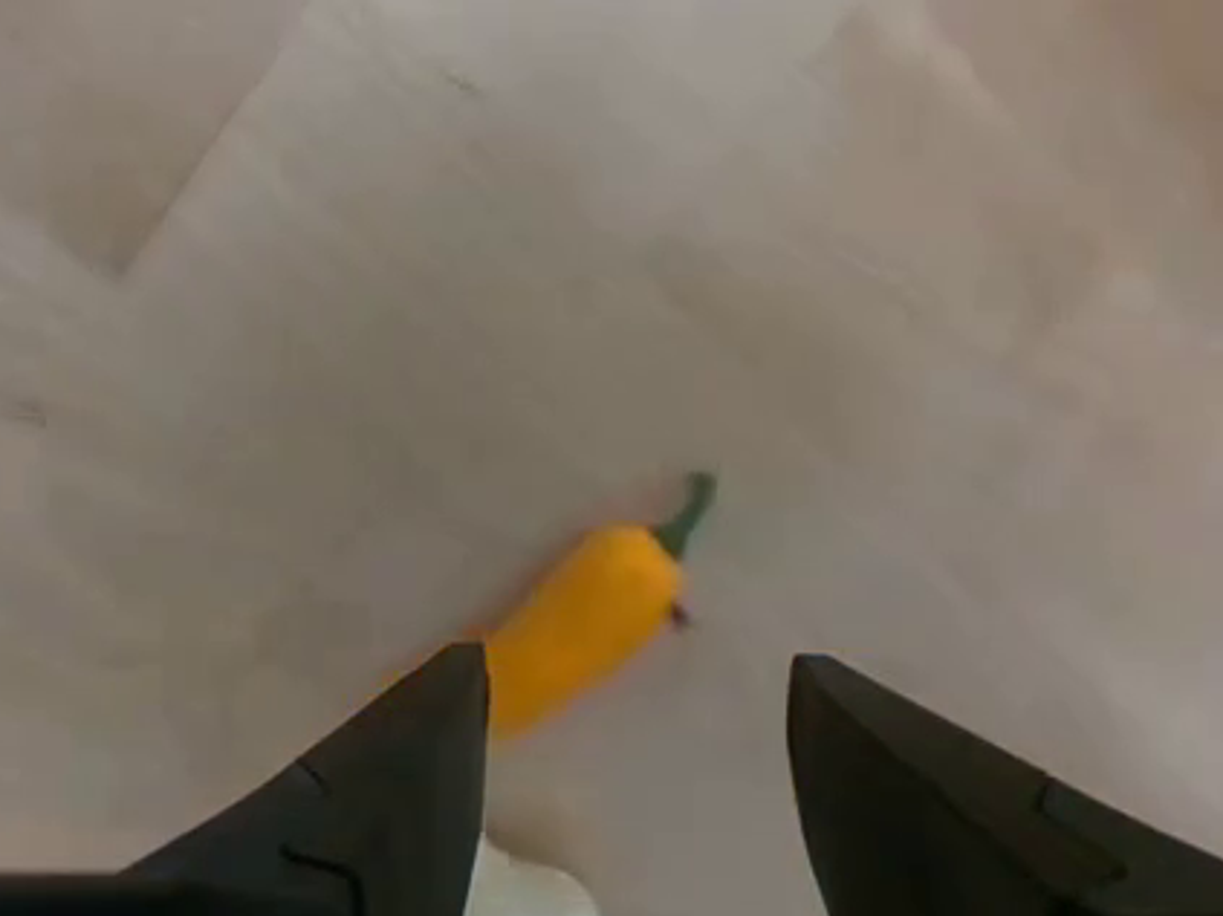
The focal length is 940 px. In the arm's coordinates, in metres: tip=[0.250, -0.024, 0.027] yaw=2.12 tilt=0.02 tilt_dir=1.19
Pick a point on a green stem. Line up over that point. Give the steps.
Green stem: at (675, 533)
Where the gripper would land: (628, 588)
Gap right in the picture ≈ 0.008 m
Gap up in the picture ≈ 0.005 m
Picture right, in the arm's axes = (cos(yaw), sin(yaw)) = (cos(2.12), sin(2.12)) = (-0.522, 0.853)
Picture up, in the arm's axes = (-sin(yaw), cos(yaw)) = (-0.853, -0.522)
Move = gap right × picture right + gap up × picture up = 0.008 × (-0.522, 0.853) + 0.005 × (-0.853, -0.522) = (-0.008, 0.004) m
Goal = tip + move = (0.250, -0.024) + (-0.008, 0.004) = (0.242, -0.020) m
Distance to move = √((-0.008)² + 0.004²) = 0.009 m
Lined up to begin with (within 0.02 m)? 0.009 < 0.02, so yes
